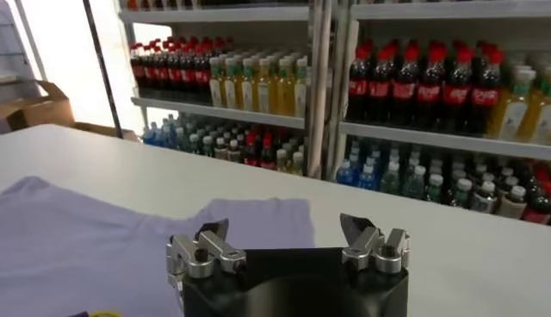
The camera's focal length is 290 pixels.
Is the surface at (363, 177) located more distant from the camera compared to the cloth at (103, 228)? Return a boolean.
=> True
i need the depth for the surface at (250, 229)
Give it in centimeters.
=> Approx. 38.5cm.
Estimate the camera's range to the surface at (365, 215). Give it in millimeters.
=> Approx. 409mm.
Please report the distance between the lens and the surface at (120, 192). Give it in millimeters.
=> Approx. 474mm.
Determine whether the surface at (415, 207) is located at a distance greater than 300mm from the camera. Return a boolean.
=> True
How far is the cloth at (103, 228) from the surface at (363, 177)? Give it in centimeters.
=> Approx. 81.6cm.
